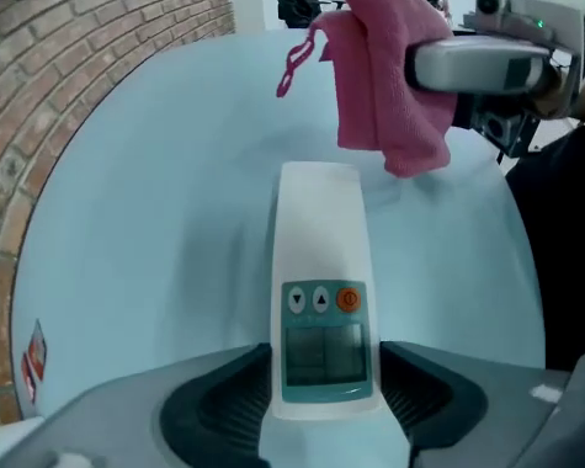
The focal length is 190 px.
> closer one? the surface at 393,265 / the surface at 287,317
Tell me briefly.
The surface at 287,317.
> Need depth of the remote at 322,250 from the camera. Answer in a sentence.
I'd say 97 millimeters.
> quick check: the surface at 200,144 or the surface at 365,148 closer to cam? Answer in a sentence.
The surface at 365,148 is nearer.
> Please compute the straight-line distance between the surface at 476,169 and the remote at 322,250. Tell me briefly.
Estimated: 192 millimeters.
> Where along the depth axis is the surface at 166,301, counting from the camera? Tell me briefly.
Maybe 115 millimeters.
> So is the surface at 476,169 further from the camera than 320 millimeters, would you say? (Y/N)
N
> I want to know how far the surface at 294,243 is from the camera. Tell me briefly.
100 millimeters.
